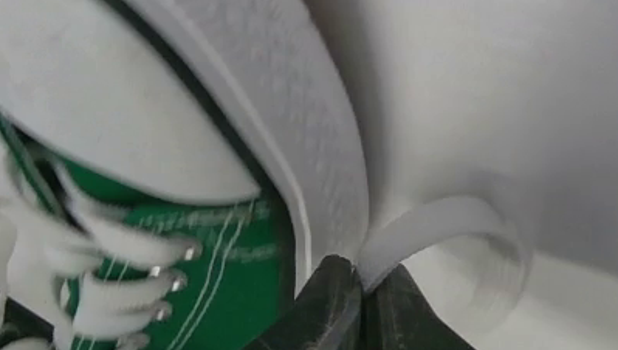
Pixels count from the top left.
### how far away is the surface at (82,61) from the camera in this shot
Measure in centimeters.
About 12.9 cm.

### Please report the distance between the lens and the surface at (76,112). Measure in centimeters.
About 13.9 cm.

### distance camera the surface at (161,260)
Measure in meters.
About 0.159 m.

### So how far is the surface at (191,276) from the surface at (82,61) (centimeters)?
About 5.8 cm.

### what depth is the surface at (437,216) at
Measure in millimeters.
About 143 mm.

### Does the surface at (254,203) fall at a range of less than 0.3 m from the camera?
Yep.

